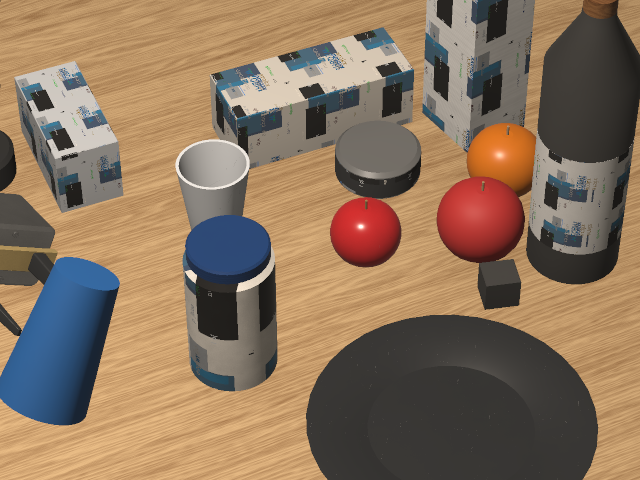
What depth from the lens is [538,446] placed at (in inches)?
71.51

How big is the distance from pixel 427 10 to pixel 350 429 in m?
0.455

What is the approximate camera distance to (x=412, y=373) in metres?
1.880

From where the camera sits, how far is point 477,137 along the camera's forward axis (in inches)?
79.77

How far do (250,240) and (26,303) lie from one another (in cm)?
27.4

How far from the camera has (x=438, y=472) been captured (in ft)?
5.899

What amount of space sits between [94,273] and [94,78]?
0.737m

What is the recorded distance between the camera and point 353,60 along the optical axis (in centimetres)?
209.0

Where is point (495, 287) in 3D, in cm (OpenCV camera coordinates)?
(16.2, 4.4, 192.1)

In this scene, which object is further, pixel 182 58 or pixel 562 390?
pixel 182 58

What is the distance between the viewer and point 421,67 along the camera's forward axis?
2193 mm

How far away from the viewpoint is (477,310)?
1941 mm

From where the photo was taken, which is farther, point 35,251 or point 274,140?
point 274,140

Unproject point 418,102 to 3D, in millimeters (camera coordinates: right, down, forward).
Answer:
(102, -142, 2153)

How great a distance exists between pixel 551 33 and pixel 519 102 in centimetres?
16.8

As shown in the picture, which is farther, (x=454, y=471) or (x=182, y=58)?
(x=182, y=58)

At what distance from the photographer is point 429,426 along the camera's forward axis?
1835mm

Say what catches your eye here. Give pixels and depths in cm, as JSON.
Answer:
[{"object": "block", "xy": [499, 284], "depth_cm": 192.0}, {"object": "box", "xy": [69, 136], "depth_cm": 200.7}]
